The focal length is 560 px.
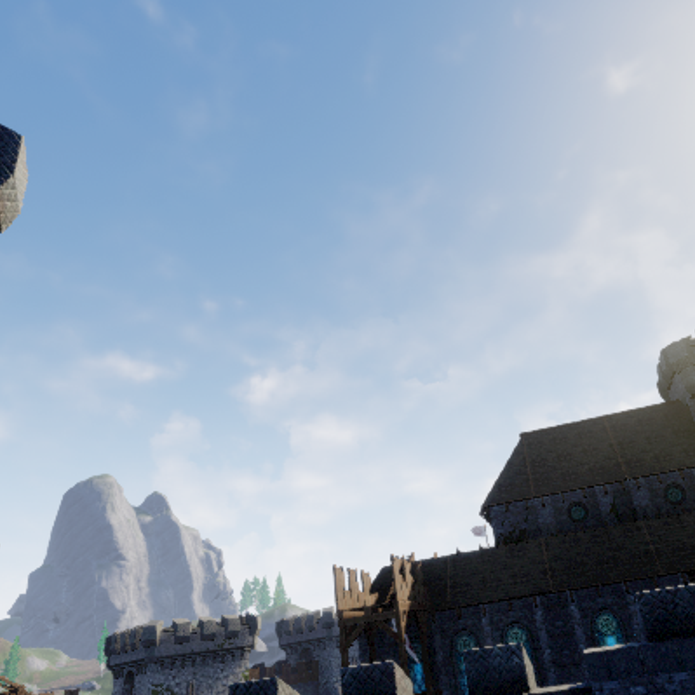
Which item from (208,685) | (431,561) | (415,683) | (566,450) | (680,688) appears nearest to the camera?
(680,688)

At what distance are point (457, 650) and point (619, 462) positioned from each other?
15.7 m

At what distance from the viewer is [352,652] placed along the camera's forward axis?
64.0m

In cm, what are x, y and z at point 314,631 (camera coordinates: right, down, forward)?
(-347, 3392, 6492)

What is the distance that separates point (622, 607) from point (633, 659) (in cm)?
2169

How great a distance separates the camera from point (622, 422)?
122 ft

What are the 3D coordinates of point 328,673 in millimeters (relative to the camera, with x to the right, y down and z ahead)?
(-1787, 37320, 61837)

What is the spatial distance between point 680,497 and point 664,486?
108 centimetres

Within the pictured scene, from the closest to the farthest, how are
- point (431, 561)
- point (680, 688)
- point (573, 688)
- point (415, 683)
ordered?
point (680, 688), point (573, 688), point (415, 683), point (431, 561)

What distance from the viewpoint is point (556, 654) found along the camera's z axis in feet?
92.7

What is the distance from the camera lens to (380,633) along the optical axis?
32524 millimetres

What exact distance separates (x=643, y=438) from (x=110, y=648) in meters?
54.9

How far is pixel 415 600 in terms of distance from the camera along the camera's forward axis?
28.6 meters

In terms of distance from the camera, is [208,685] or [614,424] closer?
[614,424]

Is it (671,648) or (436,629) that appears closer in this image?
(671,648)

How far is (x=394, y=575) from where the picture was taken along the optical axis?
26.7 metres

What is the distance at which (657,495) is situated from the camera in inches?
1263

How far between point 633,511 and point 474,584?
36.2 feet

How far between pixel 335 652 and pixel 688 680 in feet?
200

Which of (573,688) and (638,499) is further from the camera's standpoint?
(638,499)

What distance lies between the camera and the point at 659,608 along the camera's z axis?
10769 mm

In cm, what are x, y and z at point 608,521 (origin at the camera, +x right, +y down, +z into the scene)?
(1651, 1106, 3242)

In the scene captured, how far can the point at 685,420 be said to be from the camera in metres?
34.9
